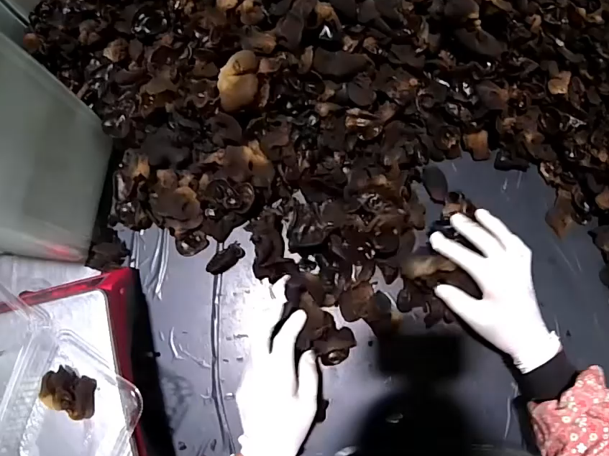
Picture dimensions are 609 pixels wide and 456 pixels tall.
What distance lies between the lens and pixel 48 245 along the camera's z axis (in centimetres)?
42.7

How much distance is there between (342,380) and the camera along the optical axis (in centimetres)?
46.9

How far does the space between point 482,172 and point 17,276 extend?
0.631 metres

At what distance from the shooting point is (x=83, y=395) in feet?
1.177

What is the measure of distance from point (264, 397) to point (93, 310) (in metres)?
0.190

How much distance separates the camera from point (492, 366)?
1.539 feet

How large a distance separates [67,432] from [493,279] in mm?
463

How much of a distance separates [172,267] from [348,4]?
35.2 centimetres

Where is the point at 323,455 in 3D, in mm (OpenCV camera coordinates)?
(20, 255, 449)

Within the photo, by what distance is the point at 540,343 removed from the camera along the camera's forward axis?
396mm

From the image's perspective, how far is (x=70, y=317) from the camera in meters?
0.389

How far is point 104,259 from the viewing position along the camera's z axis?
491 millimetres

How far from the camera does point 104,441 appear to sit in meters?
0.362

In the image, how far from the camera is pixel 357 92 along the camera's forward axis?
0.474 m

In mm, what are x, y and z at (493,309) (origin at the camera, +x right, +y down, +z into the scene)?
(190, 77, 408)

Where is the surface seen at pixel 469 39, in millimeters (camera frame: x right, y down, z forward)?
(179, -224, 445)

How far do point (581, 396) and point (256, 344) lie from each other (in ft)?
1.046
